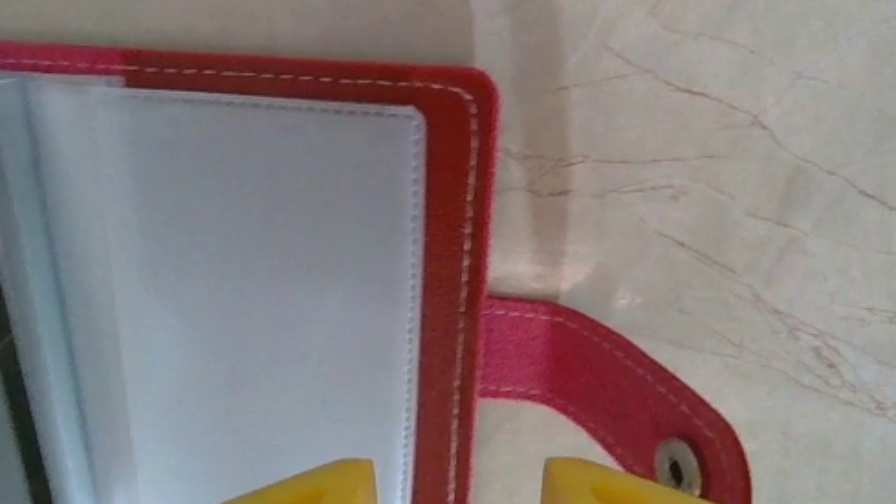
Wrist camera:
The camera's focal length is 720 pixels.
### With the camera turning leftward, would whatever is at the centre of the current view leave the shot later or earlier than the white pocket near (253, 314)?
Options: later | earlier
earlier

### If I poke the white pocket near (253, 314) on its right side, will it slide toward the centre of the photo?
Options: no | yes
no

